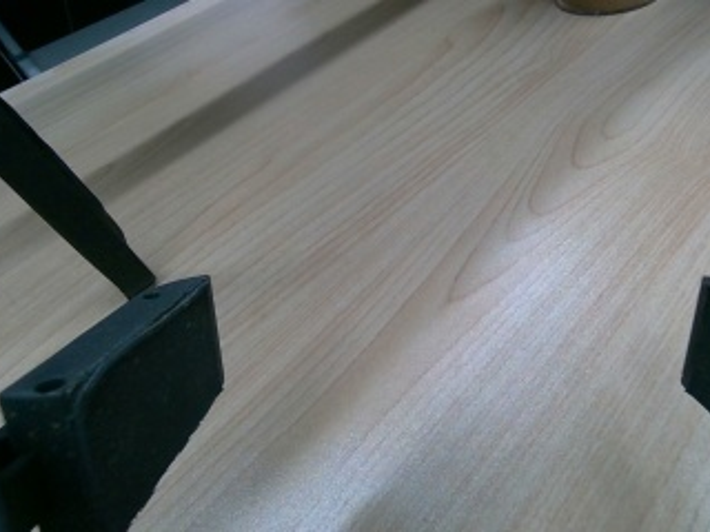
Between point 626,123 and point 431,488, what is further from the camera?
point 626,123

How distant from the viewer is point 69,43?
156.0 centimetres

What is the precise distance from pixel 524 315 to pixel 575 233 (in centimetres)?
3.7

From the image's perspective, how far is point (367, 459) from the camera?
122 mm

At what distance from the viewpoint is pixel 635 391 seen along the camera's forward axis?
0.113 m

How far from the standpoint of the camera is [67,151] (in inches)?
12.12

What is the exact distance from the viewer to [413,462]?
0.388 feet

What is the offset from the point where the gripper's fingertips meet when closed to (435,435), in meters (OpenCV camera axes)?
(-0.001, 0.036, 0.010)

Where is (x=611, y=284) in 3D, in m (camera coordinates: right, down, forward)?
(0.076, 0.006, 0.135)

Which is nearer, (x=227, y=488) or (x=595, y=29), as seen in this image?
(x=227, y=488)

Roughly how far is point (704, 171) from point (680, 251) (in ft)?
0.132

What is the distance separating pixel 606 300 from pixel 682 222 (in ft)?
0.132

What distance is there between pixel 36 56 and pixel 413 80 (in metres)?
1.684

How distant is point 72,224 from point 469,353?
0.132 metres

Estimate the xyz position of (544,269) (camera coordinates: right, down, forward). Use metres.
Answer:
(0.060, 0.001, 0.146)

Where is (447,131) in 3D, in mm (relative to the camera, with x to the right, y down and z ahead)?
(42, -60, 212)

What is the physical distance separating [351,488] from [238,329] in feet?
0.228

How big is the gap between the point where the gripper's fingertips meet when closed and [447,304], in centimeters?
3.8

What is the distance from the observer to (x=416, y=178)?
19.5cm

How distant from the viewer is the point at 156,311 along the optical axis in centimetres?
7.7

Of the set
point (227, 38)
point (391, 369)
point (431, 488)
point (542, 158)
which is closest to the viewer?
point (431, 488)

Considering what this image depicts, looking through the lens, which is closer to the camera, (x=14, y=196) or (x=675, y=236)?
(x=675, y=236)

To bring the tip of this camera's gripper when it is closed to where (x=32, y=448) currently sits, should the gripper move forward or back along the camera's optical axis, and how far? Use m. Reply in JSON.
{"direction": "back", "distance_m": 0.054}

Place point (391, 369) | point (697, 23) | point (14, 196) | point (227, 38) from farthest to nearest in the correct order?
1. point (227, 38)
2. point (14, 196)
3. point (697, 23)
4. point (391, 369)

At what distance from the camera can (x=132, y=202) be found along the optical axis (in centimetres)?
24.4

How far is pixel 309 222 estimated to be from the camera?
19.5 cm

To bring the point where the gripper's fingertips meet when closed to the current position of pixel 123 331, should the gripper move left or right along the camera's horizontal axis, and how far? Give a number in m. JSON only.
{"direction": "left", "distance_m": 0.054}
